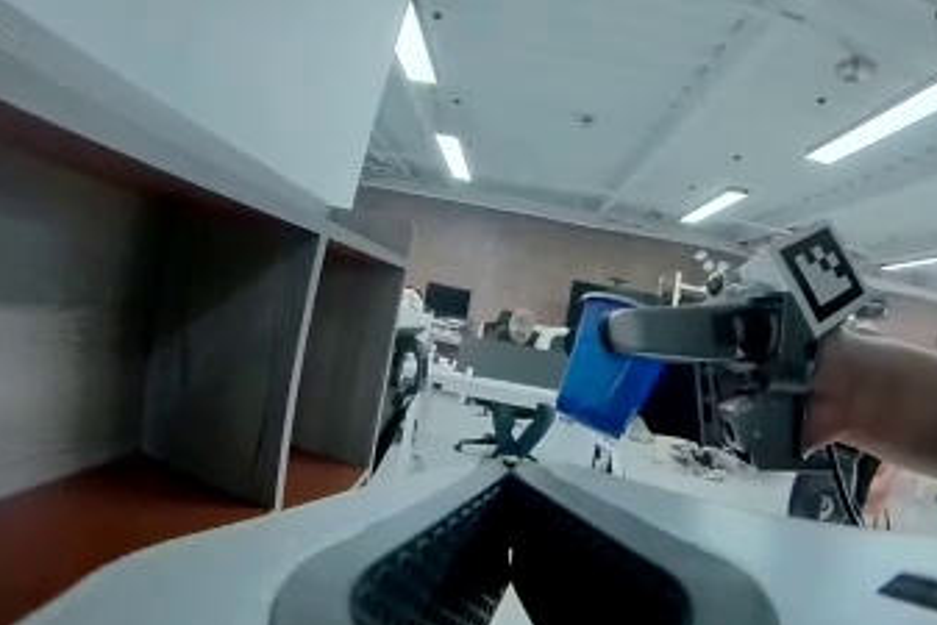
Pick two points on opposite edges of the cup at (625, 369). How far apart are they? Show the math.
Physical span: about 5.8 cm
Endpoints: (568, 354), (659, 378)
Apparent span = sqrt((659 - 568)^2 + (378 - 354)^2) = 94 px
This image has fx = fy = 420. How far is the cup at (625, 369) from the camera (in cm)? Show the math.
Depth = focal length * physical span / apparent span = 420 * 5.8 / 94 = 25.9 cm
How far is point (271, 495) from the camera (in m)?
0.258
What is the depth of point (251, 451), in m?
0.261
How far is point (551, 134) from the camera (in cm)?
379.9
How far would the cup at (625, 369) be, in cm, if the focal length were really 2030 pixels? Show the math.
Depth = focal length * physical span / apparent span = 2030 * 5.8 / 94 = 125.3 cm
